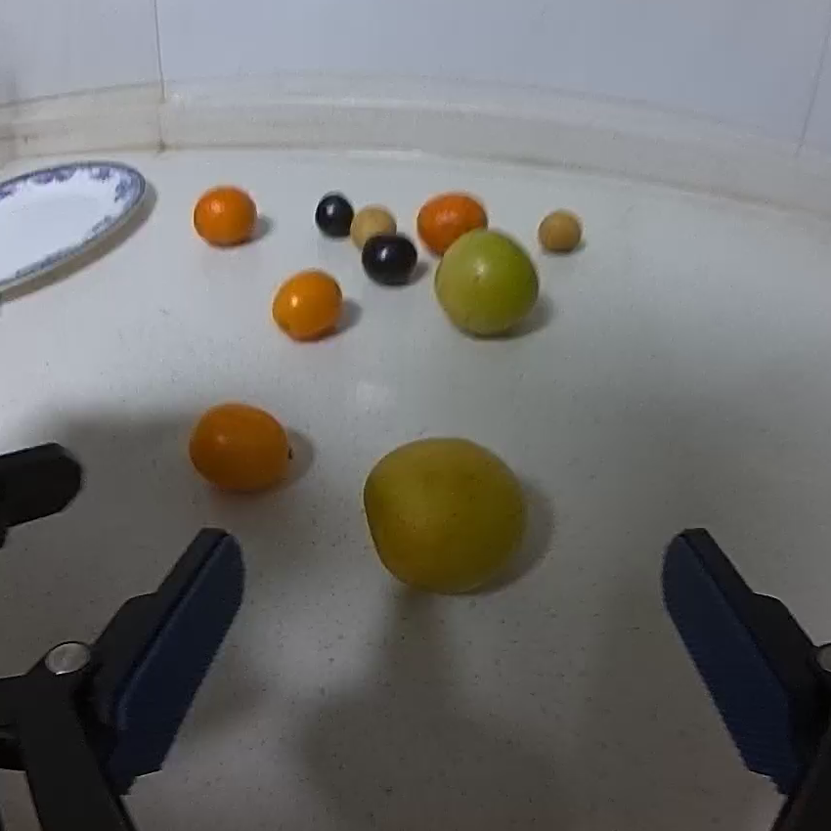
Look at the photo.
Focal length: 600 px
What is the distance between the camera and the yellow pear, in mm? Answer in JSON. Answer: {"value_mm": 165}
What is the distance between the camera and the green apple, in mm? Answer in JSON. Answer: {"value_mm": 273}
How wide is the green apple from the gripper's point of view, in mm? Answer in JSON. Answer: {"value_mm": 50}
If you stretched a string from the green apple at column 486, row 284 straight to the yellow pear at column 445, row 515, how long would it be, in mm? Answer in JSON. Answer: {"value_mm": 135}
